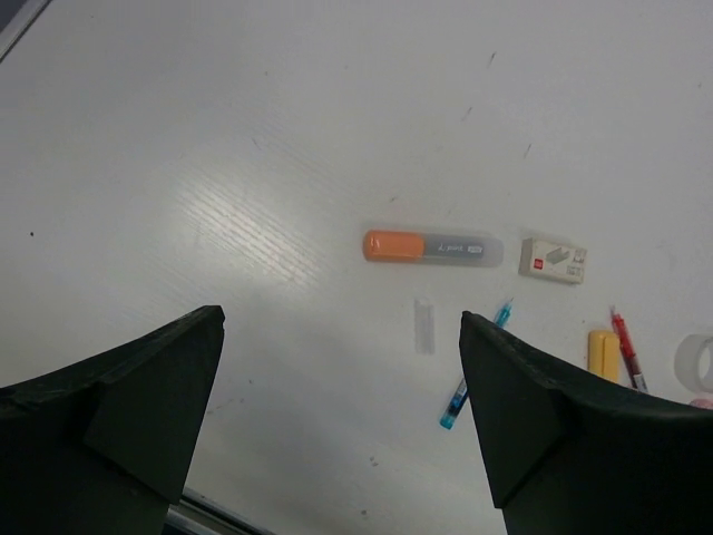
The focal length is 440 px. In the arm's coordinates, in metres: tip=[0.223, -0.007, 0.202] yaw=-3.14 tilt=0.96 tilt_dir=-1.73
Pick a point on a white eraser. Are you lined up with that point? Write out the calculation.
White eraser: at (554, 260)
Going straight down, the gripper lands at: (292, 307)
Gap right in the image ≈ 0.218 m
Gap up in the image ≈ 0.042 m
Image right, in the arm's axes = (cos(yaw), sin(yaw)) = (cos(-3.14), sin(-3.14)) = (-1.000, -0.002)
Image up, in the arm's axes = (-sin(yaw), cos(yaw)) = (0.002, -1.000)
Move = gap right × image right + gap up × image up = 0.218 × (-1.000, -0.002) + 0.042 × (0.002, -1.000) = (-0.218, -0.042) m
New position = tip + move = (0.223, -0.007) + (-0.218, -0.042) = (0.005, -0.049) m
Distance to move = √((-0.218)² + (-0.042)²) = 0.222 m
Lined up (within 0.02 m)? 0.222 ≥ 0.02, so no
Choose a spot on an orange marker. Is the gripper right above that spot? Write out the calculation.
Orange marker: at (433, 249)
Going straight down, the gripper lands at: (292, 307)
Gap right in the image ≈ 0.110 m
Gap up in the image ≈ 0.048 m
Image right, in the arm's axes = (cos(yaw), sin(yaw)) = (cos(-3.14), sin(-3.14)) = (-1.000, -0.002)
Image up, in the arm's axes = (-sin(yaw), cos(yaw)) = (0.002, -1.000)
Move = gap right × image right + gap up × image up = 0.110 × (-1.000, -0.002) + 0.048 × (0.002, -1.000) = (-0.110, -0.048) m
New position = tip + move = (0.223, -0.007) + (-0.110, -0.048) = (0.113, -0.055) m
Distance to move = √((-0.110)² + (-0.048)²) = 0.120 m
Lined up (within 0.02 m)? 0.120 ≥ 0.02, so no
